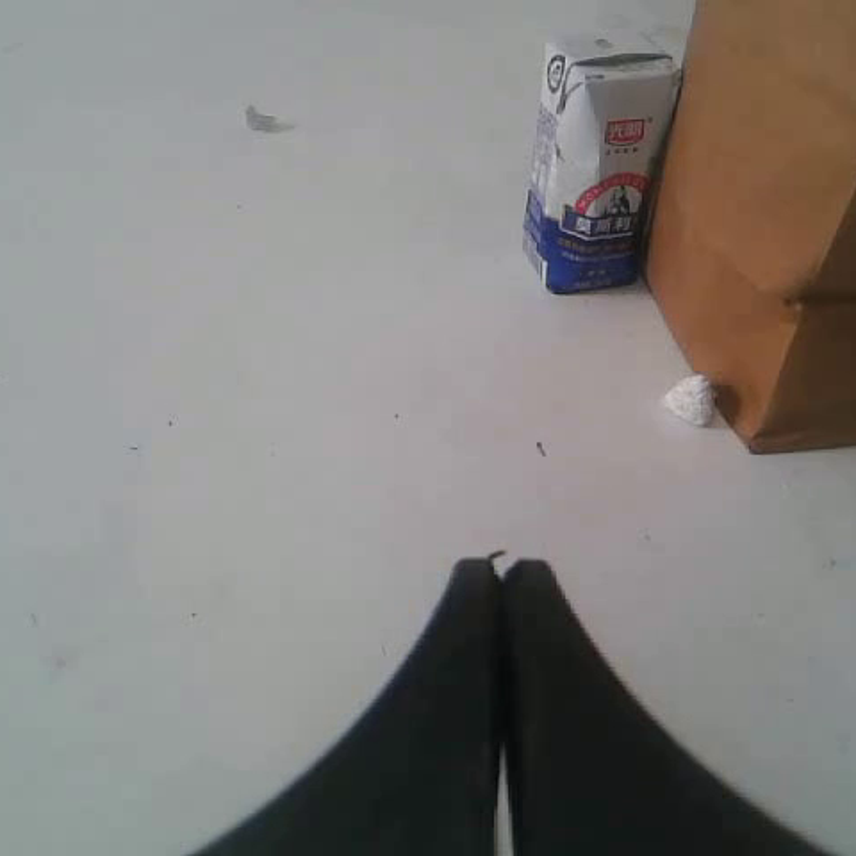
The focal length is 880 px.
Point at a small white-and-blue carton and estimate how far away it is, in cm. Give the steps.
Position in the image: (600, 170)
Endpoints: (583, 291), (615, 45)
Size in pixels = sqrt((615 - 583)**2 + (291 - 45)**2) = 248 px
True size ~ 10.6 cm
Distance from the camera = focal length * true size / size in pixels = 880 * 10.6 / 248 = 37.6 cm
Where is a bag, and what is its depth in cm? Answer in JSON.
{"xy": [853, 216], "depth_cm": 27.1}
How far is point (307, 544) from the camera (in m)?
0.284
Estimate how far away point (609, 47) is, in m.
0.344
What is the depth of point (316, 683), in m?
0.249
